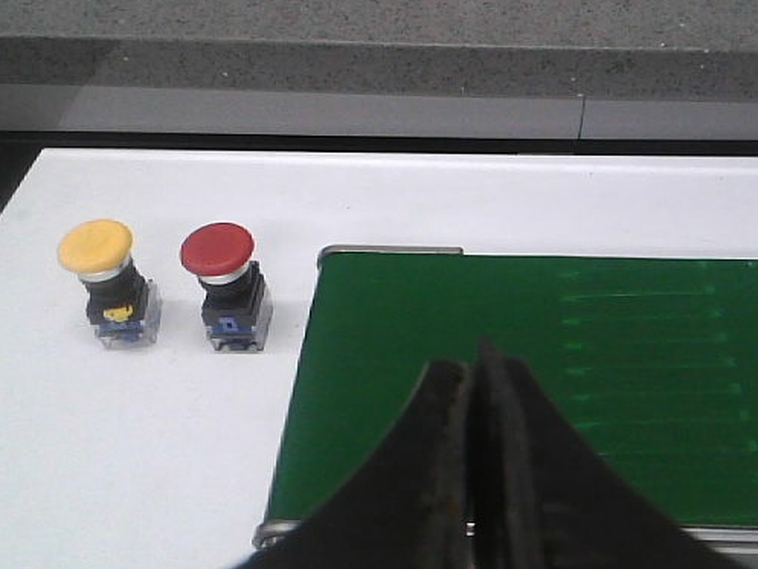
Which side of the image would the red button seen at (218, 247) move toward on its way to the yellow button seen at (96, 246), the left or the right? left
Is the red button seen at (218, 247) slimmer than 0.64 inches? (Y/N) N.
